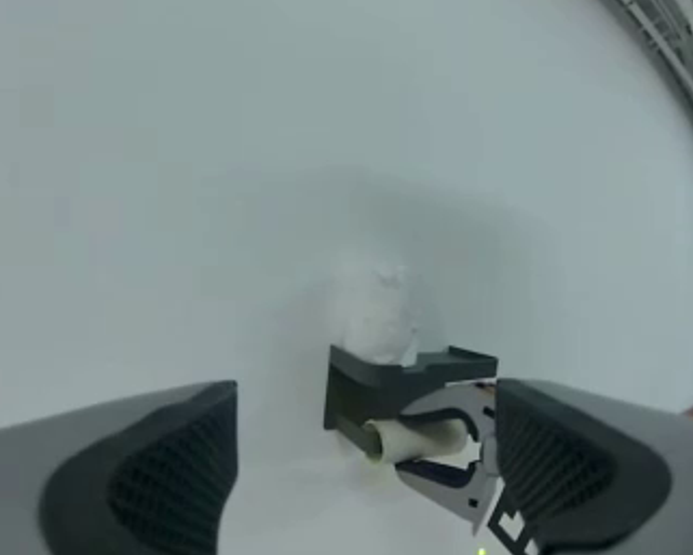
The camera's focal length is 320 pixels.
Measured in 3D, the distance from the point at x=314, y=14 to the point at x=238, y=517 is 23.9 inches.
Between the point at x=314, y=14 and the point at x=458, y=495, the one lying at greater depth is the point at x=314, y=14.
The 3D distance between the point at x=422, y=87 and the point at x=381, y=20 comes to 4.8 inches.
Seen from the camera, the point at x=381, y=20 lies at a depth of 15.2 inches.
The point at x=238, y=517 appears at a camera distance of 12.2 inches.
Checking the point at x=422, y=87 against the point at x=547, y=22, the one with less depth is the point at x=422, y=87.
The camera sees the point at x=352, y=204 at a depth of 14.4 inches.
